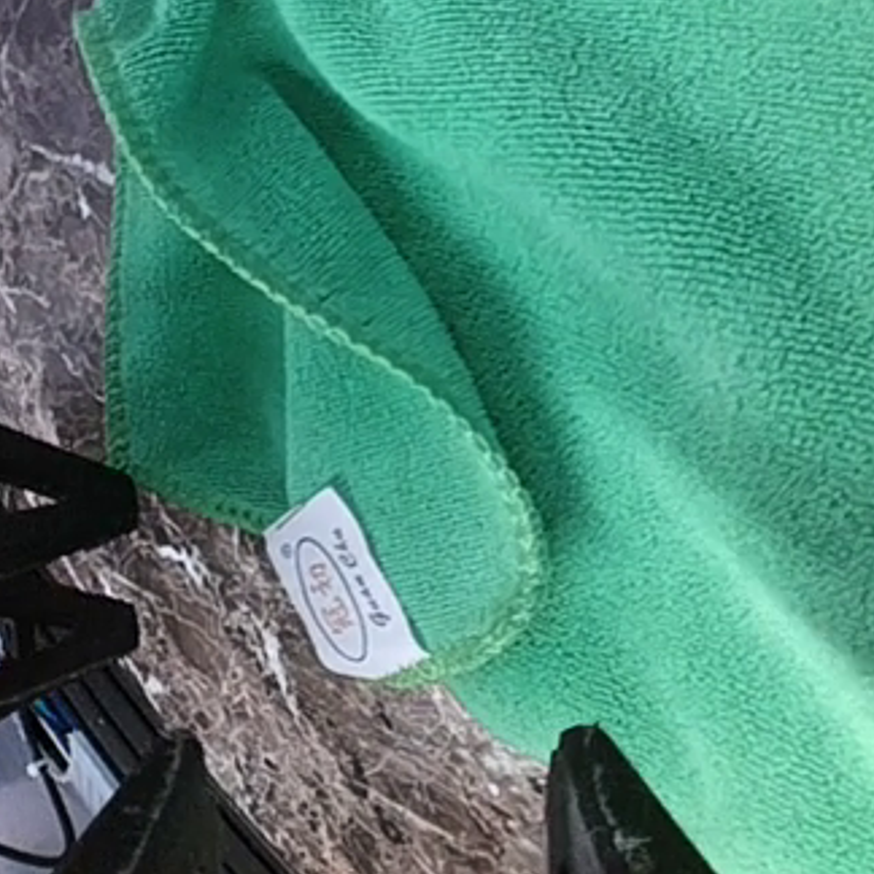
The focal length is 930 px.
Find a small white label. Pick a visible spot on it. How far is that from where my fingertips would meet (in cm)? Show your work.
Where the fingertips would meet: at (380, 773), depth: about 9.4 cm
Small white label: at (322, 557), depth: about 16.3 cm
Forward = object depth - fingertip depth = 16.3 - 9.4 = 6.9 cm
Right of the fingertips: about -1.0 cm
Down from the fingertips: about -0.6 cm
Distance = sqrt(forward^2 + right^2 + down^2) = sqrt(6.9^2 + (-1.0)^2 + (-0.6)^2) = 7.0 cm
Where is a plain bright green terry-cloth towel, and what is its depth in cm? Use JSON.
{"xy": [735, 241], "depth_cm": 11.0}
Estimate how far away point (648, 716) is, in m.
0.130
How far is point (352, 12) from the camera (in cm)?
15.2
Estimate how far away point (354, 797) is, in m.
0.228
